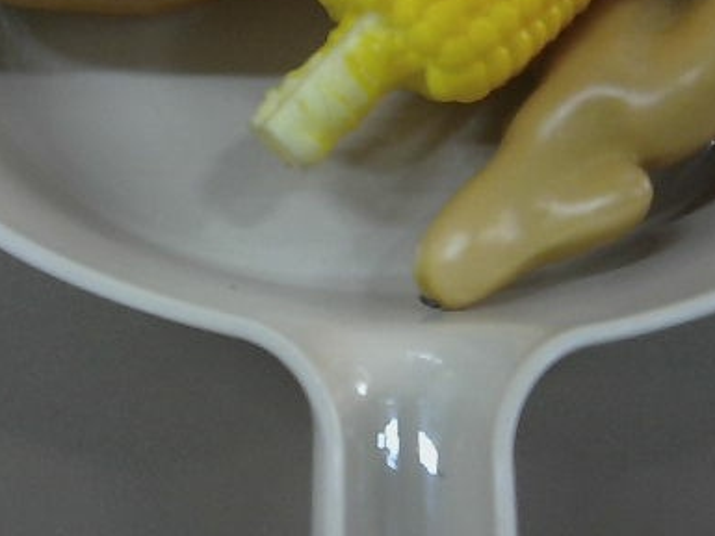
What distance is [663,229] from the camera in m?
0.195

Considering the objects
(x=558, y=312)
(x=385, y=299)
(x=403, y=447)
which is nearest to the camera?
(x=403, y=447)

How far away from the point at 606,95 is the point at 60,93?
4.77 inches

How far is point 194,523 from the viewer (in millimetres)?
206

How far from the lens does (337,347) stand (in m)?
0.150

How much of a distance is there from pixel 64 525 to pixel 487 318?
112mm

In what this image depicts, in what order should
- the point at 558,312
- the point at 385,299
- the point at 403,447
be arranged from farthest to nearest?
the point at 385,299, the point at 558,312, the point at 403,447

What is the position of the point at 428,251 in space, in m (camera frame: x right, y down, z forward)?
(0.015, -0.004, 0.182)

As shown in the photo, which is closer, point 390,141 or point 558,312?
point 558,312

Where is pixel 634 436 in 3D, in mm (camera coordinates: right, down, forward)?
(69, 42, 217)

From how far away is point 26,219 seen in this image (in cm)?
15.4

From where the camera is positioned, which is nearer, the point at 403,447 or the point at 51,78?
the point at 403,447

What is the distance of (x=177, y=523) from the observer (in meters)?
0.206

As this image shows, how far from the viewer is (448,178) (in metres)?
0.206

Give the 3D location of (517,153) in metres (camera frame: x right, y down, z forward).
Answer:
(0.033, -0.024, 0.180)

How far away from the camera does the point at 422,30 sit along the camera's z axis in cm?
17.1

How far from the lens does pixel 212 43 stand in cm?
20.1

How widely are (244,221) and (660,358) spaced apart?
0.108m

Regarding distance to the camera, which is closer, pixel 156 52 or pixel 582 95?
pixel 582 95

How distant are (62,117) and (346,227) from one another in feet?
0.230

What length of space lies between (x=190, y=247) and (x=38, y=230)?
50 millimetres

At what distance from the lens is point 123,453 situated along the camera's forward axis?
0.671ft
